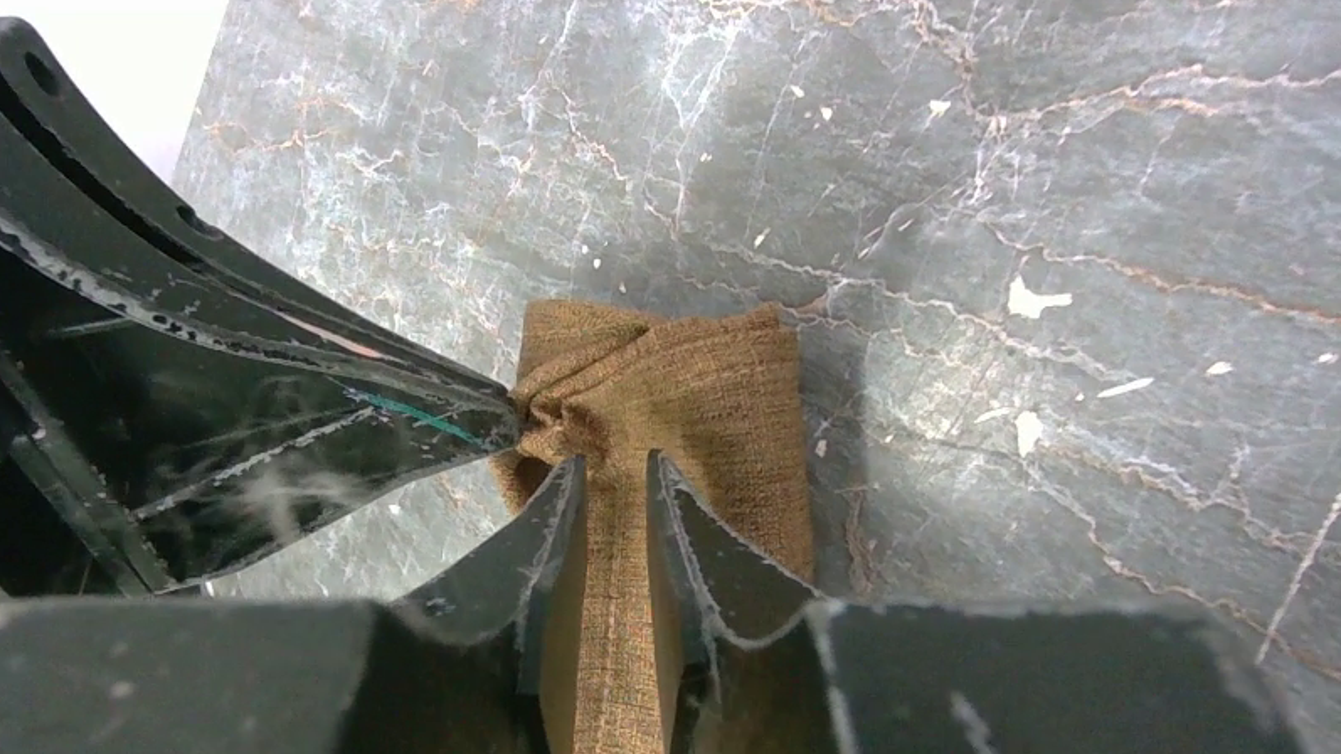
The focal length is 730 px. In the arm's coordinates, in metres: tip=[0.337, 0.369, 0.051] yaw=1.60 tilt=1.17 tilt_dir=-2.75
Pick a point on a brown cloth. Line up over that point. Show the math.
Brown cloth: pixel (640, 382)
Going straight down, the gripper lands at: (725, 475)
Error right in the picture ≈ -0.003 m
Error up in the picture ≈ 0.020 m
Picture right, in the arm's axes = (cos(yaw), sin(yaw)) = (cos(1.60), sin(1.60)) = (-0.029, 1.000)
Picture up, in the arm's axes = (-sin(yaw), cos(yaw)) = (-1.000, -0.029)
Move = error right × picture right + error up × picture up = -0.003 × (-0.029, 1.000) + 0.020 × (-1.000, -0.029) = (-0.020, -0.004) m
Target = tip + move = (0.337, 0.369) + (-0.020, -0.004) = (0.317, 0.365) m
Distance to move = √((-0.020)² + (-0.004)²) = 0.02040 m
Already lined up (within 0.02 m)? 0.02040 ≥ 0.02, so no
